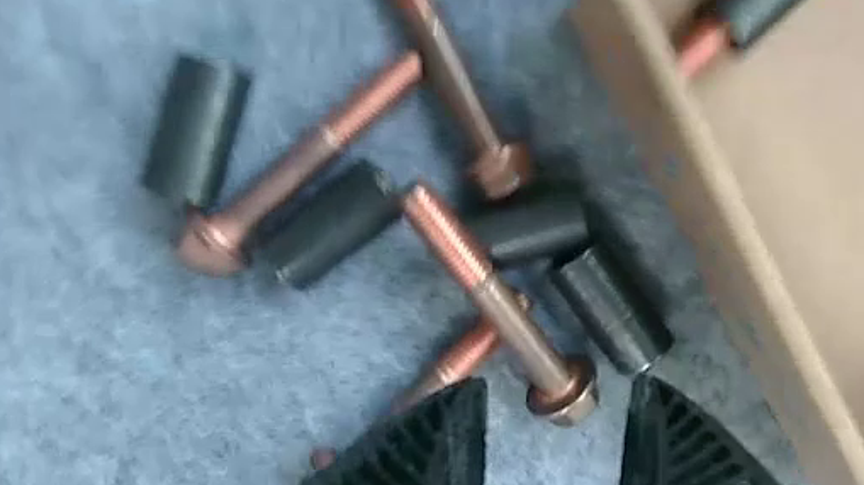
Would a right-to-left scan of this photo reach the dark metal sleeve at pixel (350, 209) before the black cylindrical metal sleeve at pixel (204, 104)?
yes
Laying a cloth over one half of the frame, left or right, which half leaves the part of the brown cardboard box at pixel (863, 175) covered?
right
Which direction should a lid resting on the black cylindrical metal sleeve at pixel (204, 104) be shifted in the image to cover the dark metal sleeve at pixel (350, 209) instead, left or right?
right
